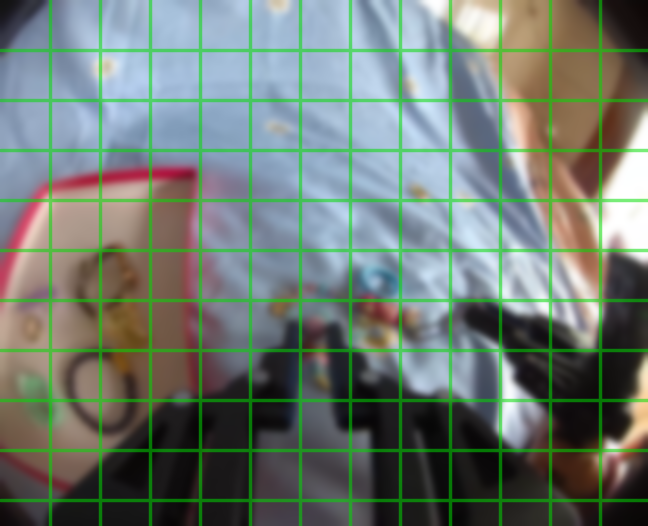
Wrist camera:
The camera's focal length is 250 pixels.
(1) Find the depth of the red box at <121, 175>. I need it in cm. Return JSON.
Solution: {"value_cm": 19.0}
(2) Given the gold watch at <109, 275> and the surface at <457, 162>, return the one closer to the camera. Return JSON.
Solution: {"value": "gold watch at <109, 275>"}
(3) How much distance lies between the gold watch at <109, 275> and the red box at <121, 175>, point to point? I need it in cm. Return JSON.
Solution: {"value_cm": 11.1}
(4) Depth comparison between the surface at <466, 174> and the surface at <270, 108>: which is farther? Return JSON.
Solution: {"value": "surface at <466, 174>"}
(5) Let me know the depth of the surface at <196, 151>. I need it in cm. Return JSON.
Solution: {"value_cm": 25.6}
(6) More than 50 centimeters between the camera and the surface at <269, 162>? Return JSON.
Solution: {"value": false}
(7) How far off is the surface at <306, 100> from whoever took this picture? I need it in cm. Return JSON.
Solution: {"value_cm": 35.7}
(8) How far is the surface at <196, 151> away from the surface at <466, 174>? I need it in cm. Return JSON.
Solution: {"value_cm": 54.4}
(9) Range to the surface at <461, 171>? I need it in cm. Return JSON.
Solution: {"value_cm": 47.0}
